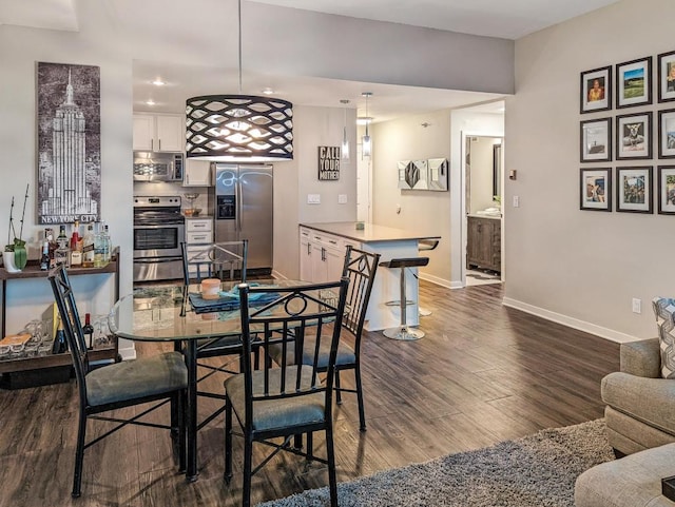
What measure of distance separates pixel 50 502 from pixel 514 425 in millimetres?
2349

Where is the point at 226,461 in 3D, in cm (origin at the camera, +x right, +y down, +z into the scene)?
(-52, 97, 231)

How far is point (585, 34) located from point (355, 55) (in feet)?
7.00

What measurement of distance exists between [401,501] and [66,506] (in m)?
1.42

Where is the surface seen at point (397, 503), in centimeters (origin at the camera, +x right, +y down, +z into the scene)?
(25, 105, 210)

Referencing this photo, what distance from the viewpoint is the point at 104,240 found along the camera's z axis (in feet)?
12.1

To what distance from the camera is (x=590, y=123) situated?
459 cm

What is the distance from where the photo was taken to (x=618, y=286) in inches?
174

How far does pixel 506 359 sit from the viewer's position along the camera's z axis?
396 centimetres

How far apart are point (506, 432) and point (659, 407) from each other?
83 centimetres

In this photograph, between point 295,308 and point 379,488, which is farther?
point 295,308

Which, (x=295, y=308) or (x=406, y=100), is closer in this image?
(x=295, y=308)

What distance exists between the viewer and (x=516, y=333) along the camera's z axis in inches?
185

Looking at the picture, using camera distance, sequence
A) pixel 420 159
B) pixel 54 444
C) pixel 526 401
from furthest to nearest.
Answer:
1. pixel 420 159
2. pixel 526 401
3. pixel 54 444

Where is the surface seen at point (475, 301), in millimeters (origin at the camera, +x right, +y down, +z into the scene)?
(1668, 588, 6035)

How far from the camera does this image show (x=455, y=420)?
2920mm

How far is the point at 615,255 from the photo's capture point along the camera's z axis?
4.44 metres

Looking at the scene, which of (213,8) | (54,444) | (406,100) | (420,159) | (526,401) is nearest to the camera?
(54,444)

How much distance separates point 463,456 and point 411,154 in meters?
5.74

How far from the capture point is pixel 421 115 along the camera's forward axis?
24.0 feet

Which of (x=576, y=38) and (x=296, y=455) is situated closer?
(x=296, y=455)

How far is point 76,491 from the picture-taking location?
218 cm

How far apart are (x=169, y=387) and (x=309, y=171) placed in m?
4.54
